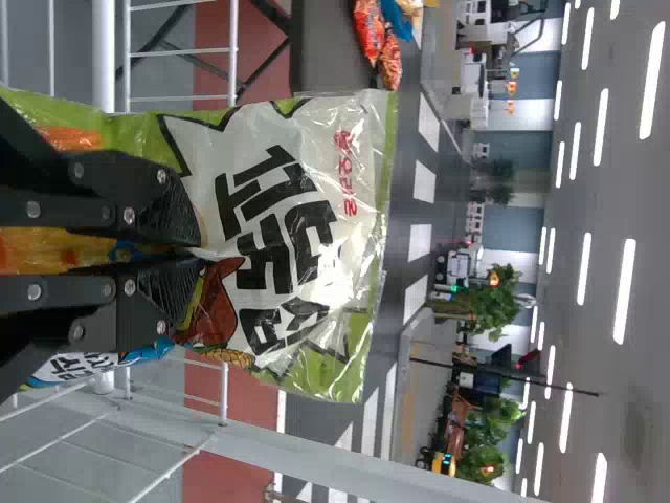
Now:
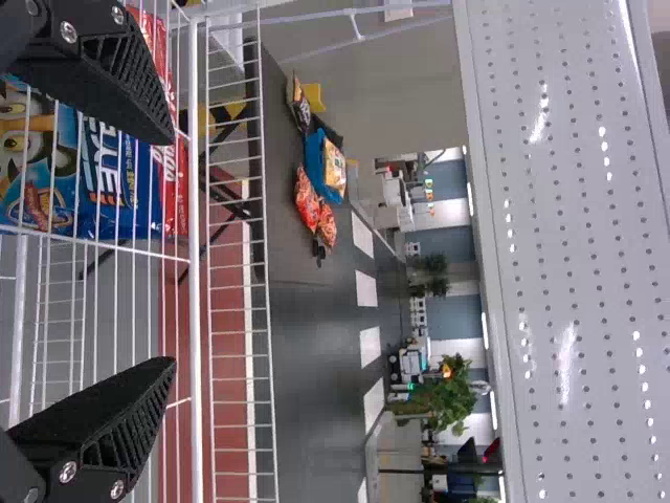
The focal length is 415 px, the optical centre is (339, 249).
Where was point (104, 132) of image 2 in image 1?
out of view
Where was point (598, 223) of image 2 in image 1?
out of view
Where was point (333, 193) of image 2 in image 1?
[404, 22]
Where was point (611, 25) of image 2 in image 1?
out of view
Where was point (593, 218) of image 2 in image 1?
out of view
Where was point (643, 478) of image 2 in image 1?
out of view
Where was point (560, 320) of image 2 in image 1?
out of view
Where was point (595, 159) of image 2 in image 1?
out of view
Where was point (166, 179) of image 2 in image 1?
out of view
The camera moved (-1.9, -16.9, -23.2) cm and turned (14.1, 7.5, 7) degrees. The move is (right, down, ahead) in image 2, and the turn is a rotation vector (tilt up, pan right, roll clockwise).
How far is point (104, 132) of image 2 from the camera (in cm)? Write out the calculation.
In image 1: out of view, so can't triangulate
Estimated depth ≈ 44.5 cm
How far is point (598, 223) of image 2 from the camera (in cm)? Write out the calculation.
In image 1: out of view, so can't triangulate
Estimated depth ≈ 40.3 cm
